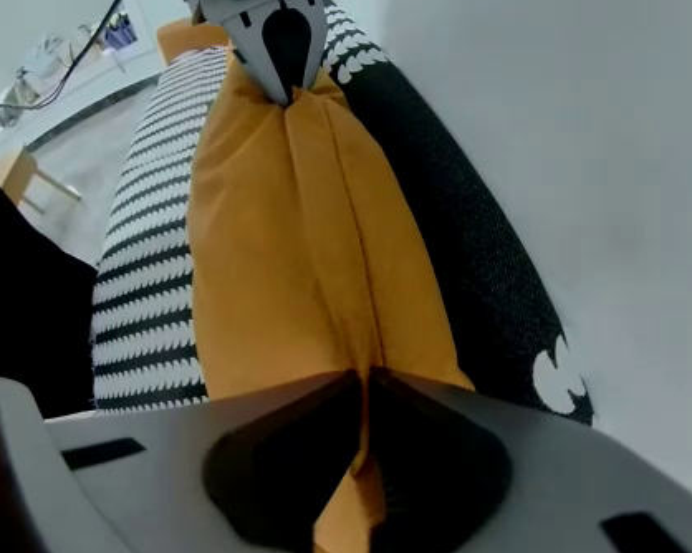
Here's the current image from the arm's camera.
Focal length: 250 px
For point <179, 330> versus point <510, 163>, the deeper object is point <179, 330>.
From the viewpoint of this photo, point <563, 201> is 12.6 centimetres away.
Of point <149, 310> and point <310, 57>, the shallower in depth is point <310, 57>.
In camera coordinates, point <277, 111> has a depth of 20.2 centimetres.
